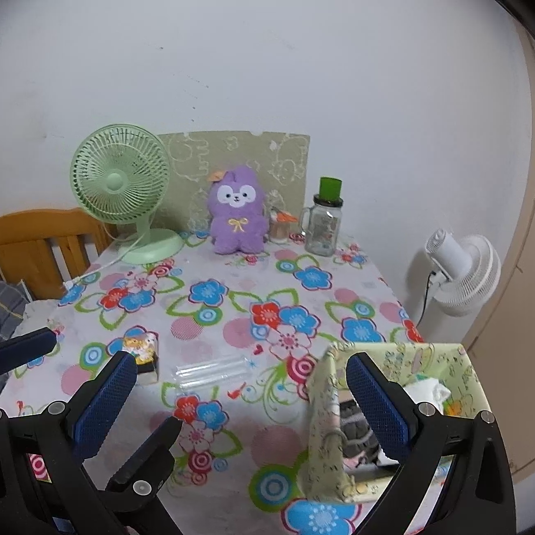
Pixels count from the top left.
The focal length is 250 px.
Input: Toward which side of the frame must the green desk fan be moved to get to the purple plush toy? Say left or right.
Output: right
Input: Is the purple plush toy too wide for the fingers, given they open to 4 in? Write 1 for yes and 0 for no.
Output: 1
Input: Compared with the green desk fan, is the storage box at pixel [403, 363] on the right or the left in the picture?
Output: right
